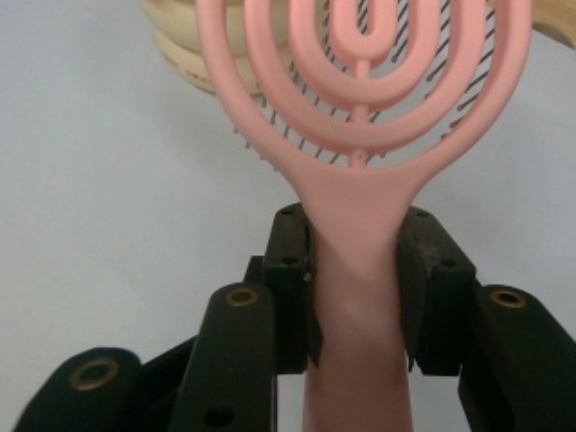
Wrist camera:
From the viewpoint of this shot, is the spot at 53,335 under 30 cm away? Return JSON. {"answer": true}
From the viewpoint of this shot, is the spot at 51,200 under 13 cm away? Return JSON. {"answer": false}
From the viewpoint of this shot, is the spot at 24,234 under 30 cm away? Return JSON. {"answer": true}
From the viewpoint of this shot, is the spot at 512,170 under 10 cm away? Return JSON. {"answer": false}
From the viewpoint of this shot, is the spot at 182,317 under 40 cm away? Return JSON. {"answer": true}
